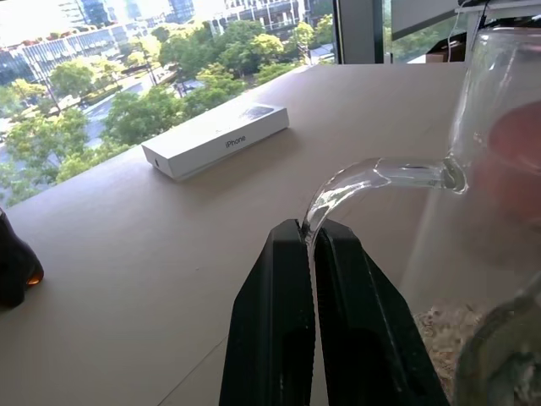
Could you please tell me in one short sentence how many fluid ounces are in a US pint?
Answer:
There are 16 US fluid ounces in a US pint.
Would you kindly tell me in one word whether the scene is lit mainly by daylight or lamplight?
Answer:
Daylight
With the point at (356,274) as zero, what's the depth of the point located at (440,325)? No need to be exact.
Answer:
73 mm
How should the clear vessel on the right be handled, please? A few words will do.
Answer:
Gently, with a steady grip.
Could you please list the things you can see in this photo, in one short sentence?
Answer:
I can see a white iPhone box, a clear glass vessel with a curved handle, black gripper jaws, a dark object at the left edge, and trees and buildings outside a window.
